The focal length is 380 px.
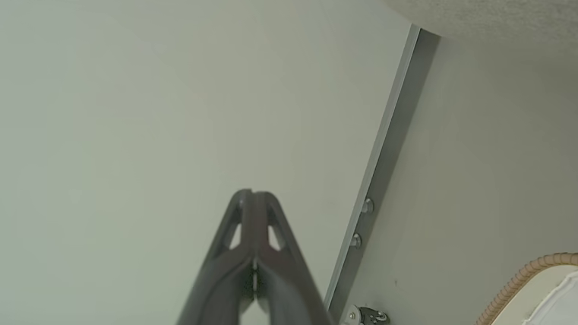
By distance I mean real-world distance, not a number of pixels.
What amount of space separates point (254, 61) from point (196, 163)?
228 mm

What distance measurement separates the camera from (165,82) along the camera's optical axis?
66.3cm

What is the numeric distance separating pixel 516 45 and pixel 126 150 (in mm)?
631

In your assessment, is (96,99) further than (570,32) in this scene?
Yes

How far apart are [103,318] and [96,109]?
53.4 centimetres

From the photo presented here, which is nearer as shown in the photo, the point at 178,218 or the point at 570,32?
the point at 570,32

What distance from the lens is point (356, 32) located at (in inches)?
27.52

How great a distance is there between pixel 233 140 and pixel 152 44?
22.6 cm

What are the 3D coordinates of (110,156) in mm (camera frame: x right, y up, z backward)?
(-349, 13, -691)

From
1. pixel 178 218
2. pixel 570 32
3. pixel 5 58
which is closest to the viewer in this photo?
pixel 570 32

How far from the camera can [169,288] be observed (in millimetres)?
847

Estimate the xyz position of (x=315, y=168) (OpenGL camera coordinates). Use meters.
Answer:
(0.056, -0.012, -0.795)

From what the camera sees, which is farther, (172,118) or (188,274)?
(188,274)

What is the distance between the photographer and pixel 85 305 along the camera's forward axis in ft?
2.65

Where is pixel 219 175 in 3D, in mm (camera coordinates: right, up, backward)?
(-143, -25, -757)

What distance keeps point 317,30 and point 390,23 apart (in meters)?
0.13

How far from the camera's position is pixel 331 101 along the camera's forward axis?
2.438 feet

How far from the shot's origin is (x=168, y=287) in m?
0.84

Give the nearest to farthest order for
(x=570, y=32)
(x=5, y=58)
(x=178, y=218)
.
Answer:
(x=570, y=32), (x=5, y=58), (x=178, y=218)

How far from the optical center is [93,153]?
2.229 ft

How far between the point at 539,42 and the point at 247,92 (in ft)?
1.67

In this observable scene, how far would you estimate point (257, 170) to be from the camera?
2.531 feet

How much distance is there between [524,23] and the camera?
0.25 meters
